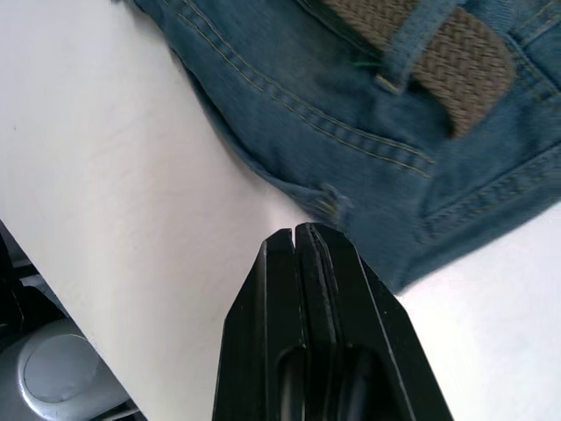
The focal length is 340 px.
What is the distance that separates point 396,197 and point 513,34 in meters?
0.084

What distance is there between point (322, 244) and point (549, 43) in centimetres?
14.8

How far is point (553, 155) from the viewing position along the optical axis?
15.2 centimetres

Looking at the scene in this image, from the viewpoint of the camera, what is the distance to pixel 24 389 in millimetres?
276

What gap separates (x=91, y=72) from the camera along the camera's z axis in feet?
0.619

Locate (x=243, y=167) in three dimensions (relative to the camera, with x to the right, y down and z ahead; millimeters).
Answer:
(-19, -20, 175)

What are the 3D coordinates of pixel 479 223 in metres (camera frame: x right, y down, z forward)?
(0.094, 0.008, 0.159)

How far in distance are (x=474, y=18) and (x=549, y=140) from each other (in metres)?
0.065

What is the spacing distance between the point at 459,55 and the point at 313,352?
0.137 m

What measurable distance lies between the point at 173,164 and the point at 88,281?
7.4cm

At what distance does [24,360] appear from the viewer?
284 mm

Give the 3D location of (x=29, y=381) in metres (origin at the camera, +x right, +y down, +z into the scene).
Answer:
(-0.209, 0.145, 0.279)

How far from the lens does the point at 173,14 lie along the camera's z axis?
0.587 feet

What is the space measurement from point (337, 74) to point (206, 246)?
4.17 inches

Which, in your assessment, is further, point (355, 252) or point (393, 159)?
point (393, 159)

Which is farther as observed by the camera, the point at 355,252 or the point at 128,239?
the point at 128,239

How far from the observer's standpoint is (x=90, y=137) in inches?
7.30

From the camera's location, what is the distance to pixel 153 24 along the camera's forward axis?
0.186 m

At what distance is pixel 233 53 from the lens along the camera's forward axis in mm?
174

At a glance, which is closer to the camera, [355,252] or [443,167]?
[355,252]

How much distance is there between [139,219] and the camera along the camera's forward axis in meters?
0.179
